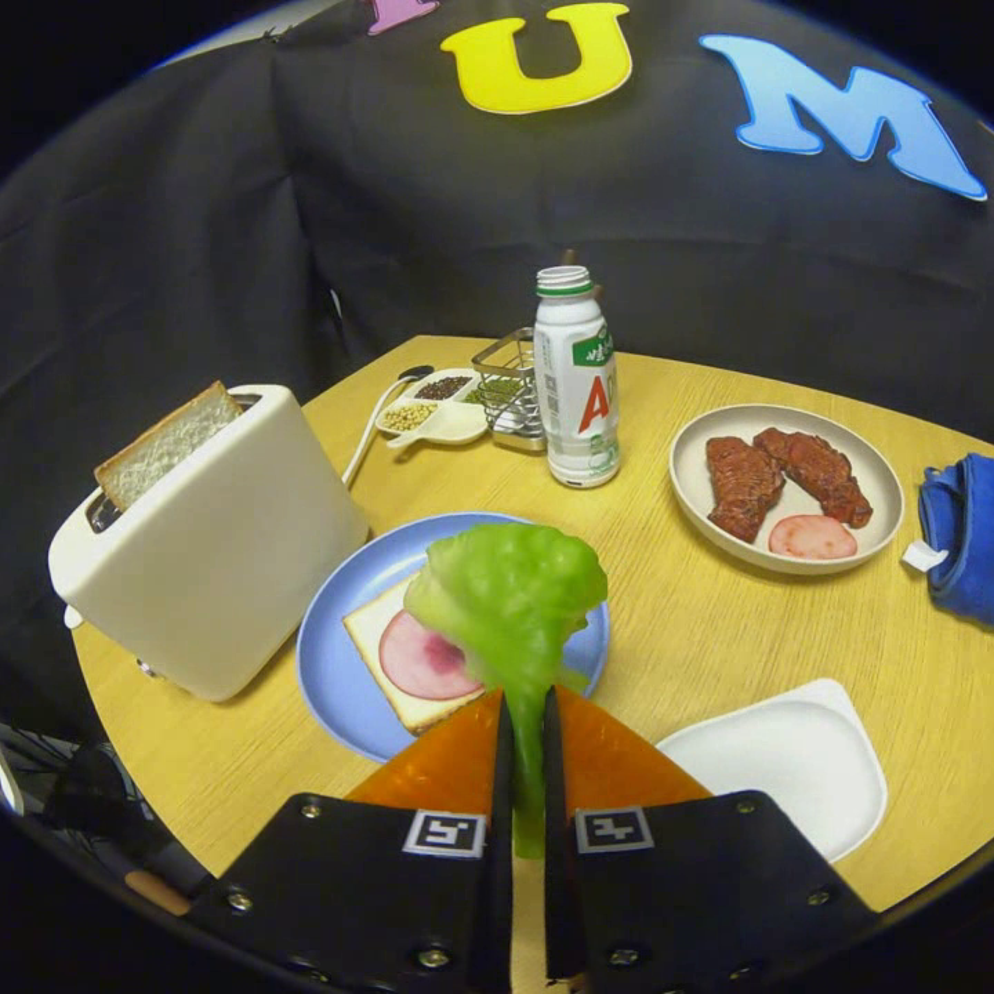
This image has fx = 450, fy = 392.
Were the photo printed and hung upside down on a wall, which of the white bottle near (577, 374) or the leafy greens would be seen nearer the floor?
the white bottle
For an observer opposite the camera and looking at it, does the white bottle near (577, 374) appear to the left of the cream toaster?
yes
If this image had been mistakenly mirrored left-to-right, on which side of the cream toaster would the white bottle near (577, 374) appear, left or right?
left
